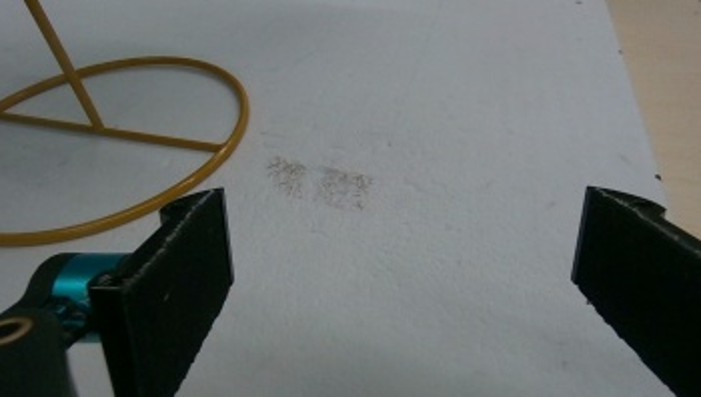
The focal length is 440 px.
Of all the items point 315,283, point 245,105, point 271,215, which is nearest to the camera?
point 315,283

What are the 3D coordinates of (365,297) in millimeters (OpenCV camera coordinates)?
(5, 34, 151)

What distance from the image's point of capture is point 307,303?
0.151m

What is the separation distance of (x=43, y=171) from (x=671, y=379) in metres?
0.246

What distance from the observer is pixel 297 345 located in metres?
0.139

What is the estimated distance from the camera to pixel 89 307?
0.224 feet

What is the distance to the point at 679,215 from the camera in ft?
0.633

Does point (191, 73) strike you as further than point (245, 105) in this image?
Yes

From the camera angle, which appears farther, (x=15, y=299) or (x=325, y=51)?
(x=325, y=51)

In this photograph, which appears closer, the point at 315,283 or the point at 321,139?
the point at 315,283

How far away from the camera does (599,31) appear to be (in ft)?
0.970

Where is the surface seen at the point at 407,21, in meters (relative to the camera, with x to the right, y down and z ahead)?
(0.042, -0.130, 0.317)

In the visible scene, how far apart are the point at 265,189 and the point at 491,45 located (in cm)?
18.6

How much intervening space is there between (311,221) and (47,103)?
18.9cm

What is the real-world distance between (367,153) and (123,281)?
154mm

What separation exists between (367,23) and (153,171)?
0.194 metres

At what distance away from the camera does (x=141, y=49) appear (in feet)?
0.999

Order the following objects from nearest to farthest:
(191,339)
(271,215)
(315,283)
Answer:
(191,339) → (315,283) → (271,215)

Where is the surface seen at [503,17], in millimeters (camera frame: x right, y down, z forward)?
(113, -134, 317)

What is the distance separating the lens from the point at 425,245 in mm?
167

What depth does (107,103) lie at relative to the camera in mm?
250

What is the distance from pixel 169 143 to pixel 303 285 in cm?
11.1

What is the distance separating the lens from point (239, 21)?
13.07 inches
